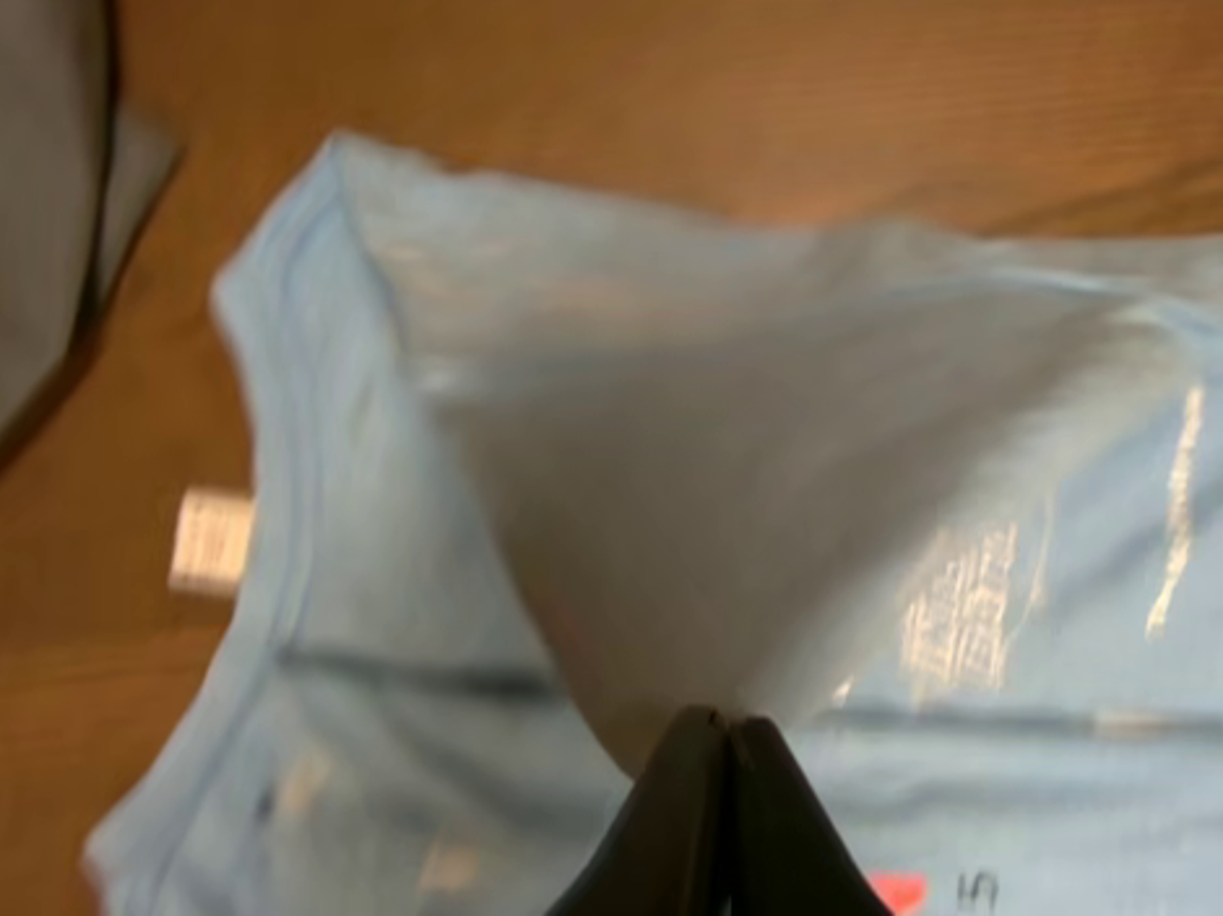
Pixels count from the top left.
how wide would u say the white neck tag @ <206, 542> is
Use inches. around 0.9 inches
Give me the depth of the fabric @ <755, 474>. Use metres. around 0.281 metres
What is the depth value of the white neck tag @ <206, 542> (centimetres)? around 27.5 centimetres
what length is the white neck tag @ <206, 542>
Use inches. around 1.4 inches
